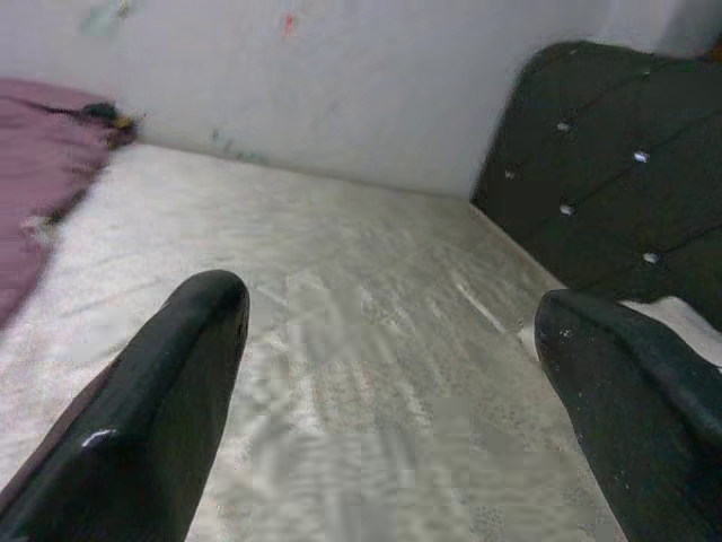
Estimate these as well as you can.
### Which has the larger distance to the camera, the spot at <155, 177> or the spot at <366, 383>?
I think the spot at <155, 177>.

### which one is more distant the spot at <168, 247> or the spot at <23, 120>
The spot at <23, 120>.

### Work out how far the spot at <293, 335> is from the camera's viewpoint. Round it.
I'd say 0.70 m.

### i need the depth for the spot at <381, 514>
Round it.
Estimated at 0.48 m.

